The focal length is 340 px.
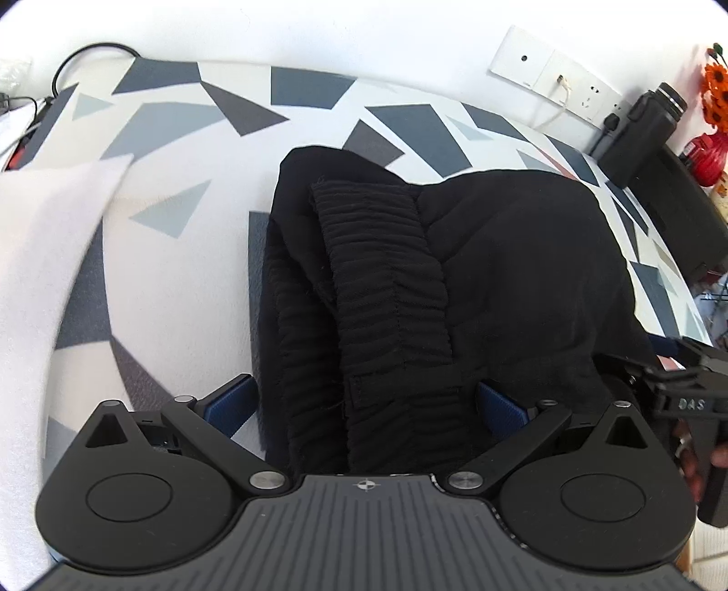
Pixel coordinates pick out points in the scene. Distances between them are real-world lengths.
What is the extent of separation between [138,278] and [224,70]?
0.976ft

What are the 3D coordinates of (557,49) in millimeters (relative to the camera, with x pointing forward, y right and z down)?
(342, 291, -382)

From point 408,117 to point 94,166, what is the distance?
321 mm

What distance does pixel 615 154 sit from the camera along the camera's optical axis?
0.47m

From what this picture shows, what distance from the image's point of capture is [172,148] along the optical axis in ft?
0.72

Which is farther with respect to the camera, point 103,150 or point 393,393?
point 103,150

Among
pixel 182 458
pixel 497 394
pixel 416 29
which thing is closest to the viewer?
pixel 182 458

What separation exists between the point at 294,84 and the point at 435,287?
1.011 ft

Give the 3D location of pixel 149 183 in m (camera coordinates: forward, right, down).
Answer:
(0.196, -0.153, -0.084)

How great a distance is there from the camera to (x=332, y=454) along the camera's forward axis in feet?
0.41

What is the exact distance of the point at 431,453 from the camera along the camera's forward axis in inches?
4.87

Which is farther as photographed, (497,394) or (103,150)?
(103,150)

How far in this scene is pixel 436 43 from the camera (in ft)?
1.13

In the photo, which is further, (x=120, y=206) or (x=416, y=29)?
(x=416, y=29)

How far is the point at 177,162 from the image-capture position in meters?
0.21

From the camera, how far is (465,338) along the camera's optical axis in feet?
0.50

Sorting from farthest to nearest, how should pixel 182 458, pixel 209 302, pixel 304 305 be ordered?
1. pixel 209 302
2. pixel 304 305
3. pixel 182 458

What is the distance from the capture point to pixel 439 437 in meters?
0.13

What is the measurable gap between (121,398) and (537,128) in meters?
0.64

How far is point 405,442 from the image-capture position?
12.4 centimetres

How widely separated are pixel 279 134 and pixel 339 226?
0.16m

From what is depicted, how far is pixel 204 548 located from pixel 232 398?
3.14 inches

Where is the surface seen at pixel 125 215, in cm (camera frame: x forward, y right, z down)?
(17.8, -15.7, -5.7)
